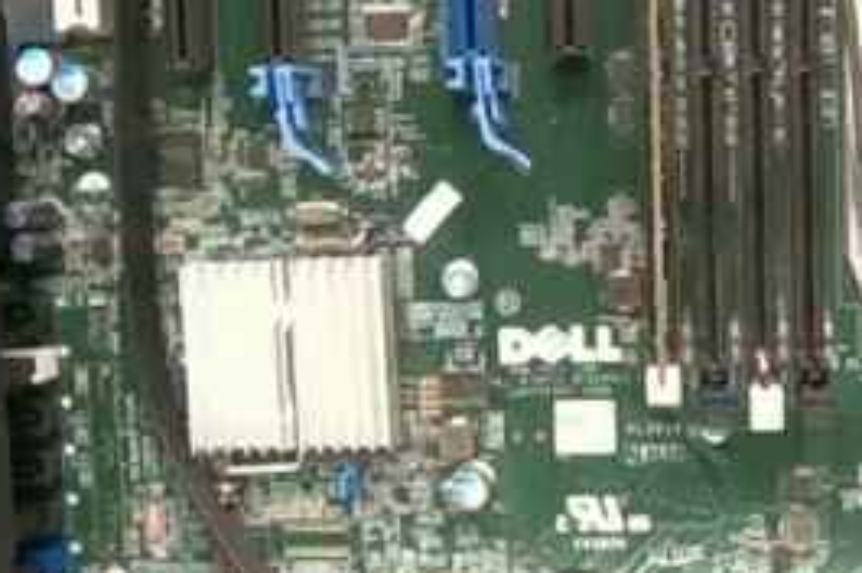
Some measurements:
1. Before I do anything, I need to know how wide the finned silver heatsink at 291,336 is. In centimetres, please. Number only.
4.5
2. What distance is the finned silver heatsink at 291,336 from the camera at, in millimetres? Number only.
275
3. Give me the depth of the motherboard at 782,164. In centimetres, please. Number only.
27.2
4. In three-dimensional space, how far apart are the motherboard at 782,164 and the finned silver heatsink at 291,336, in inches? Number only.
4.4
